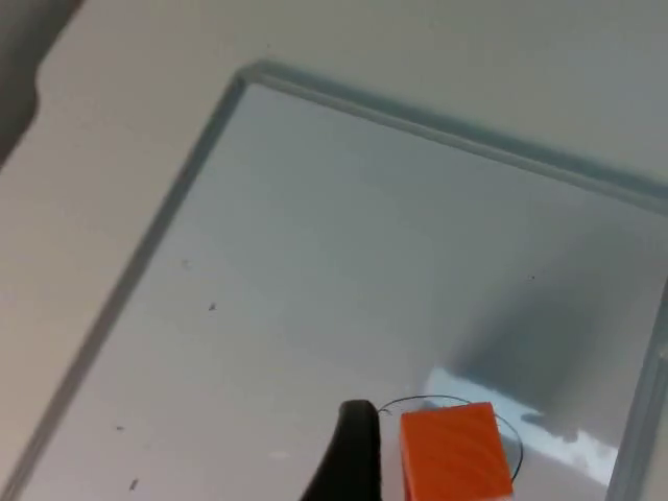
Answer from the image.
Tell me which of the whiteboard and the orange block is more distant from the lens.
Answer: The whiteboard is further away.
